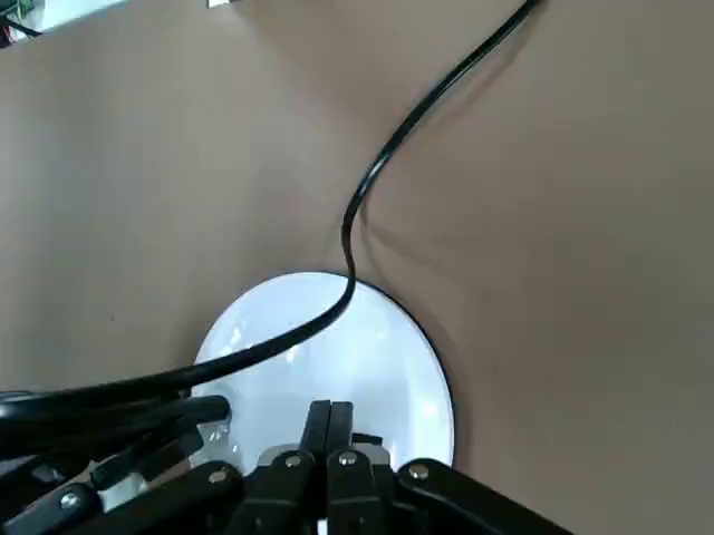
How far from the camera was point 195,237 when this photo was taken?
251 millimetres

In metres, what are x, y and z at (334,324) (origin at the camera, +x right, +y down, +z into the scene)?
(-0.011, 0.026, 0.201)

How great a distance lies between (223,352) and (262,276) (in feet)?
0.143

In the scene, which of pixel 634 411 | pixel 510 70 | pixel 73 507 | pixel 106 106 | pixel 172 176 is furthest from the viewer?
pixel 106 106

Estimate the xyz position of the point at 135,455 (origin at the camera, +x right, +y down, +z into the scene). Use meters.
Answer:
(-0.089, 0.074, 0.171)

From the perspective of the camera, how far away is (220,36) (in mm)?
269

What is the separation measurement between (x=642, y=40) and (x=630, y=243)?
8.9 cm

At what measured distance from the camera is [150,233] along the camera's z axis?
0.264 meters

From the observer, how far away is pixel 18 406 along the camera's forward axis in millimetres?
105

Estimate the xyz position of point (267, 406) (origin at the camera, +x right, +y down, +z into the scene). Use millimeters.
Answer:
(-44, 66, 207)

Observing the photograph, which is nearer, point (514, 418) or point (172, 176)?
point (514, 418)

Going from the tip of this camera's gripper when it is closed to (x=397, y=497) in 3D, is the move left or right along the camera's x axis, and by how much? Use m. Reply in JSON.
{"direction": "right", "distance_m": 0.018}

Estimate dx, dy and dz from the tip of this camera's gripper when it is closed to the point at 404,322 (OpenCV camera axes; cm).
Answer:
(2.9, -3.1, 3.4)

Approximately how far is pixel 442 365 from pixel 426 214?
0.070m

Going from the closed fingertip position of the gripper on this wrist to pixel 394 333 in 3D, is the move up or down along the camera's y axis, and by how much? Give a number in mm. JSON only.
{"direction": "up", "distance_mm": 26}

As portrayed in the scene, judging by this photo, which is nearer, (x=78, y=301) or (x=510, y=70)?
(x=510, y=70)

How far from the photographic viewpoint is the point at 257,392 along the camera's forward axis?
210 millimetres

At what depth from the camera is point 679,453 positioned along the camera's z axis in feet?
0.514

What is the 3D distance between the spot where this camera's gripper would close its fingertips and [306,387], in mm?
49

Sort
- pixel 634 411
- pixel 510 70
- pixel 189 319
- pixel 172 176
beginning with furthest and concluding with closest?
pixel 172 176 → pixel 189 319 → pixel 510 70 → pixel 634 411

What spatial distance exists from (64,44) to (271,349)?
12.69 inches

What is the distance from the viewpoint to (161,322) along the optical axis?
250 mm

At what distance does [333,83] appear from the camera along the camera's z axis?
0.234 metres

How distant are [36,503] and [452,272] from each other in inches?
6.90

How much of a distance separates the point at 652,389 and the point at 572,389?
0.027 meters

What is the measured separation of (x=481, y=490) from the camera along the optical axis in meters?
0.095

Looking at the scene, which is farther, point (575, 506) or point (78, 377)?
point (78, 377)
